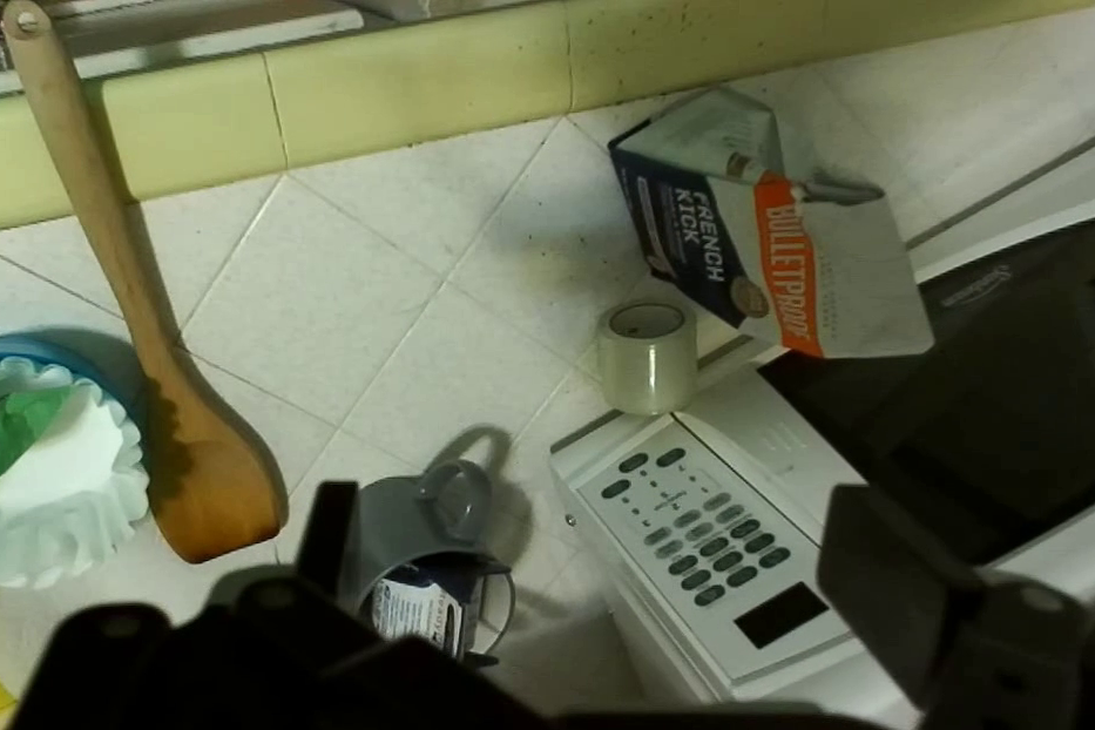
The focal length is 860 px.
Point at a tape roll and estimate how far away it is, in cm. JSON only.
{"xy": [646, 366], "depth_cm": 50.4}
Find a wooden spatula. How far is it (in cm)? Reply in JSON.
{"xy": [175, 382], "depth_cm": 45.4}
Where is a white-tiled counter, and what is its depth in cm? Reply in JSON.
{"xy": [372, 270], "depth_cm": 46.7}
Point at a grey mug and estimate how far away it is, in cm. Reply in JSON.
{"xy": [413, 511], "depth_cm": 50.1}
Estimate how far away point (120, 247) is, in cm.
40.7
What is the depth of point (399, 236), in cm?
46.2
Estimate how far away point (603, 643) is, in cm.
69.0
